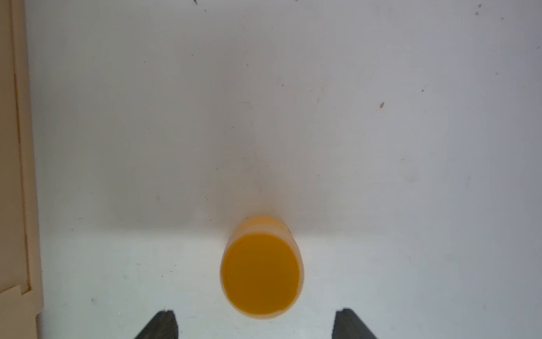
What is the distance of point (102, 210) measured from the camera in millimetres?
134

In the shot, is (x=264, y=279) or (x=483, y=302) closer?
(x=264, y=279)

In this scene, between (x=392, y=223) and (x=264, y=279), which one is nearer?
(x=264, y=279)

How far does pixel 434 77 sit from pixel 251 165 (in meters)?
0.10

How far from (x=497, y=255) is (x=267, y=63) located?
0.489ft

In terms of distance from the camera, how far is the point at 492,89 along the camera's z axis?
14.0 cm

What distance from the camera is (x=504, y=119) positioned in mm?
140

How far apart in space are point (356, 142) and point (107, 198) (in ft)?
0.44

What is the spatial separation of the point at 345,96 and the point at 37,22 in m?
0.17

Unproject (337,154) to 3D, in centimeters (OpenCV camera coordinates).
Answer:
(3.4, -0.7, 13.8)

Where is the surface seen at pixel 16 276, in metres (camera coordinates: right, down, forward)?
(-0.121, 0.047, 0.116)

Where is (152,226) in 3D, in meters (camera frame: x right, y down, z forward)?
(-0.063, 0.028, 0.135)

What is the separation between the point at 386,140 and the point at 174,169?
111 mm

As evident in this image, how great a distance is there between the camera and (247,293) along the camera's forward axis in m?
0.10

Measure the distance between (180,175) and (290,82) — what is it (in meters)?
0.07

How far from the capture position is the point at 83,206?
0.440ft

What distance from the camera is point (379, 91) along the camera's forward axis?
0.454 feet

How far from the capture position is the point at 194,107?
0.14 m

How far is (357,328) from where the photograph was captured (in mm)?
82

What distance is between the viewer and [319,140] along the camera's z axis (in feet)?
0.45

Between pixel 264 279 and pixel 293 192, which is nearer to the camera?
pixel 264 279
